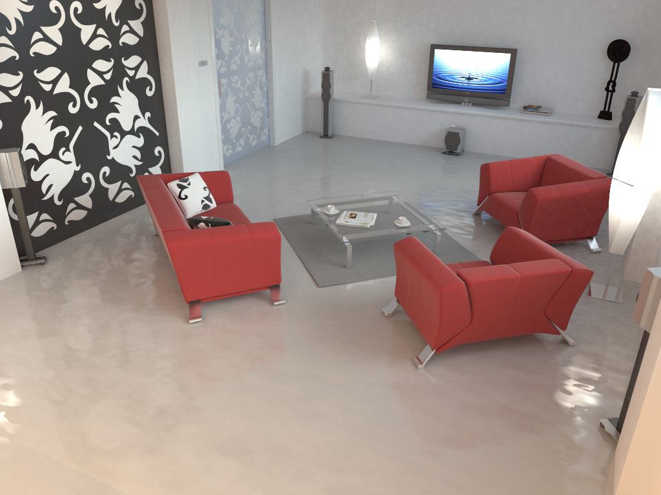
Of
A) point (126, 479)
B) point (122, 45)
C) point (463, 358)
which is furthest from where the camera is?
point (122, 45)

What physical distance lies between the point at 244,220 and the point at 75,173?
1.96 meters

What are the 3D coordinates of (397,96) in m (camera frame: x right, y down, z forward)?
(1.17, -2.66, 10.06)

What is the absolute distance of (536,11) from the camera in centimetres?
862

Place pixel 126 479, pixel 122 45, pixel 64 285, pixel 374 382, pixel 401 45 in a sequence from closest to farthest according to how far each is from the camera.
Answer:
pixel 126 479 < pixel 374 382 < pixel 64 285 < pixel 122 45 < pixel 401 45

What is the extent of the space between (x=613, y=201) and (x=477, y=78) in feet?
16.2

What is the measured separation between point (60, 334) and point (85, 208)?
2.13m

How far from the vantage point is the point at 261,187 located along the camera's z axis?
7.56 meters

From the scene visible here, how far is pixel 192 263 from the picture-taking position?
4486 mm

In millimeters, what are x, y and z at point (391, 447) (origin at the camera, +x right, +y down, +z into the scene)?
(362, 1189, 3397)

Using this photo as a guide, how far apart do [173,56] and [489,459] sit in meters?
5.53

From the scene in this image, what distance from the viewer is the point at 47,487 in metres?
3.11

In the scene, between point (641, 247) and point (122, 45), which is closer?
point (641, 247)

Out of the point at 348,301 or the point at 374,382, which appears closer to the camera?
the point at 374,382

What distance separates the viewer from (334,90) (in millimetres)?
10524

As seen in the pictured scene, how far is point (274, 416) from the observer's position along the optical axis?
11.9ft

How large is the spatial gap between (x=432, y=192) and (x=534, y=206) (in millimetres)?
2068

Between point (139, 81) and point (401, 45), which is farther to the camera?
point (401, 45)

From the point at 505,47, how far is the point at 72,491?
8495 millimetres

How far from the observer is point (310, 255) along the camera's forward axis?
571 centimetres

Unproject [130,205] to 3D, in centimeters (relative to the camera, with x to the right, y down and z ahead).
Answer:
(-236, -50, 677)

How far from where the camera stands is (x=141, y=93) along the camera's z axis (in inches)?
259

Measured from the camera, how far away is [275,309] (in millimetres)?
4803
